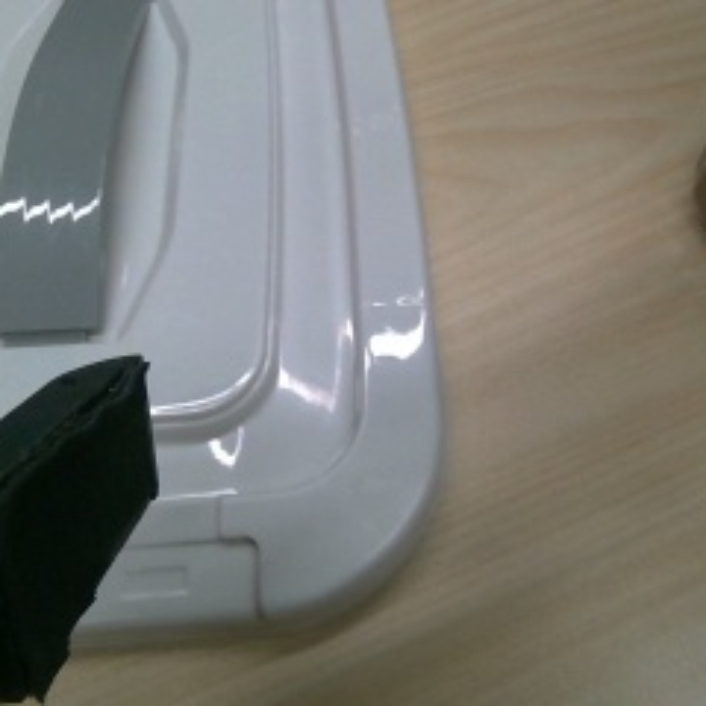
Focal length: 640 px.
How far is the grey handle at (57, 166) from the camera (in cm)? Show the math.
True size ≈ 2.4 cm
Endpoints: (4, 159), (106, 173)
Size in pixels = sqrt((106 - 4)^2 + (173 - 159)^2) = 103 px
Depth = focal length * true size / size in pixels = 640 * 2.4 / 103 = 14.9 cm
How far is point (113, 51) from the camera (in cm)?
17.3
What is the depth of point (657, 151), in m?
0.187
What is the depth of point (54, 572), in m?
0.067
